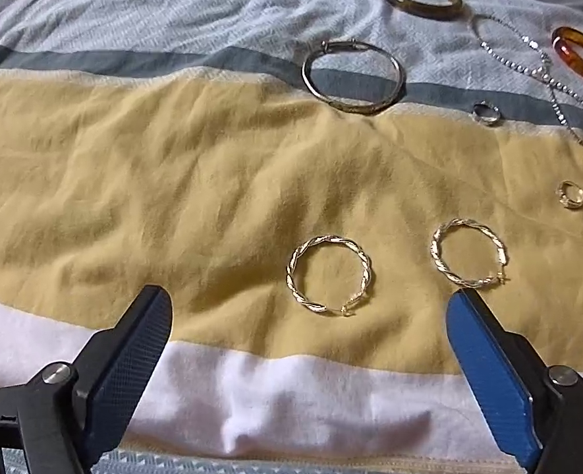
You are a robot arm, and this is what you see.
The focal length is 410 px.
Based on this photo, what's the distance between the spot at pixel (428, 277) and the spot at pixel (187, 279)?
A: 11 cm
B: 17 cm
A
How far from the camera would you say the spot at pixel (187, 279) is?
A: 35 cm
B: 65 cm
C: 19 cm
C
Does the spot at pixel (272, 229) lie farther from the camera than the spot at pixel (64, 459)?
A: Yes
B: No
A
